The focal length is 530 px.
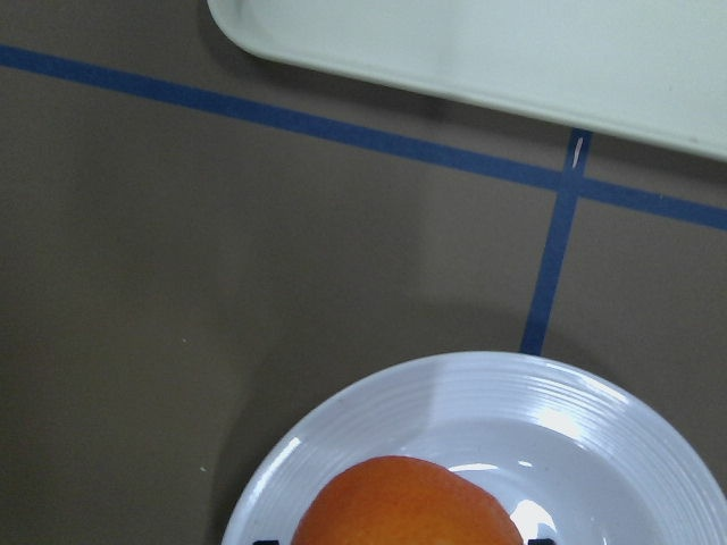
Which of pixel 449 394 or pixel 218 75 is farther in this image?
pixel 218 75

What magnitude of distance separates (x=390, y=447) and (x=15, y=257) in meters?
0.197

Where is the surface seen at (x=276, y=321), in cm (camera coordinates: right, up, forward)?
(-4.1, -2.2, 25.1)

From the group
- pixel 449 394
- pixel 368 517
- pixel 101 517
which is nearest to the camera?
pixel 368 517

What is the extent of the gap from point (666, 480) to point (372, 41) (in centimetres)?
23.2

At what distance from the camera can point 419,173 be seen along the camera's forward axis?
0.825ft

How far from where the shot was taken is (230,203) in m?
0.252

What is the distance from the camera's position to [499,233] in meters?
0.251

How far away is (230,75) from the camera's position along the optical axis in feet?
0.827

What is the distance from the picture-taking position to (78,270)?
0.825 feet

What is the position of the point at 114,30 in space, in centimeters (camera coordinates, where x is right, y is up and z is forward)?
(-12.0, 11.8, 25.2)

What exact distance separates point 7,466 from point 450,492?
22.2 cm

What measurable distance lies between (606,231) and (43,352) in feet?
0.898

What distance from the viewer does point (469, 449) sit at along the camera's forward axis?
22.8cm

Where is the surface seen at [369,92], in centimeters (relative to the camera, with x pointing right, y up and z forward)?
(0.3, 8.7, 25.1)

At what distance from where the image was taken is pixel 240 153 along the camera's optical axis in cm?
25.2

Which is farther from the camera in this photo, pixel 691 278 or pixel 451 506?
pixel 691 278

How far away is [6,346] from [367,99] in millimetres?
209

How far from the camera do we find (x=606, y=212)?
251mm

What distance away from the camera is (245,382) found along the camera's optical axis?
0.250 meters

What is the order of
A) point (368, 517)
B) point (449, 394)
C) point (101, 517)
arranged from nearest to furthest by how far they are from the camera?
point (368, 517) < point (449, 394) < point (101, 517)

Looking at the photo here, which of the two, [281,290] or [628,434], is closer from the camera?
[628,434]

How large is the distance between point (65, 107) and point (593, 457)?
288mm
